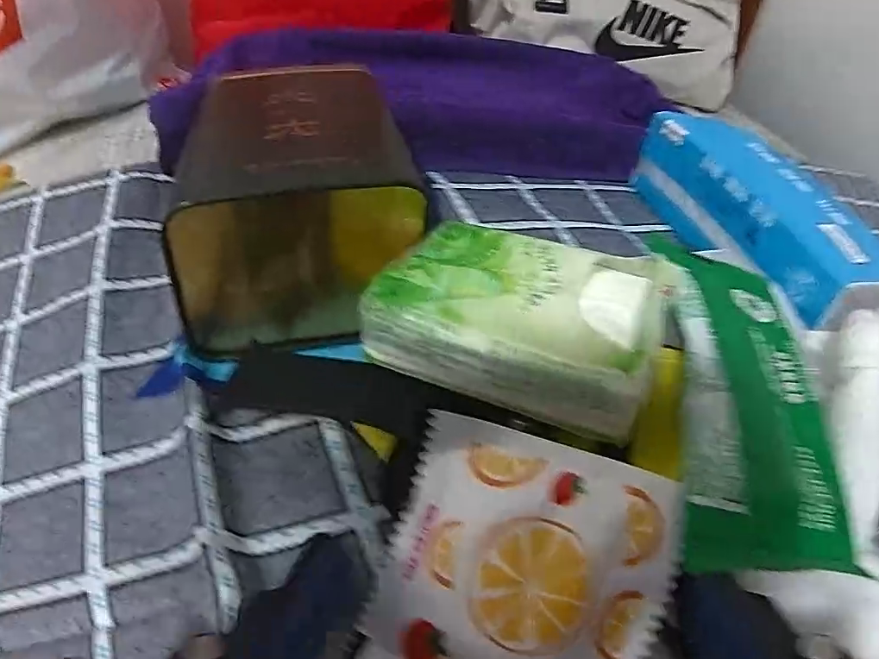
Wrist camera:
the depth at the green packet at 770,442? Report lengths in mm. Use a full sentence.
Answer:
Seen from the camera, the green packet at 770,442 lies at a depth of 121 millimeters.
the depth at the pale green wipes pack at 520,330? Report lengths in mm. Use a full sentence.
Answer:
Seen from the camera, the pale green wipes pack at 520,330 lies at a depth of 122 millimeters.
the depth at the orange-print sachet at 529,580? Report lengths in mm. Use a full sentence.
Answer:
Seen from the camera, the orange-print sachet at 529,580 lies at a depth of 103 millimeters.
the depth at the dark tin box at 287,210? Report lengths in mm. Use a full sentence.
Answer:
Seen from the camera, the dark tin box at 287,210 lies at a depth of 130 millimeters.
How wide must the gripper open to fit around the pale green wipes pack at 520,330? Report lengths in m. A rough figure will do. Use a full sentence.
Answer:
Measured across, the pale green wipes pack at 520,330 comes to 0.07 meters.
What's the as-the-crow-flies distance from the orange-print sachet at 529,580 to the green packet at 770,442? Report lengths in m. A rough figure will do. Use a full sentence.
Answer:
Measured point to point, the orange-print sachet at 529,580 and the green packet at 770,442 are 0.07 meters apart.
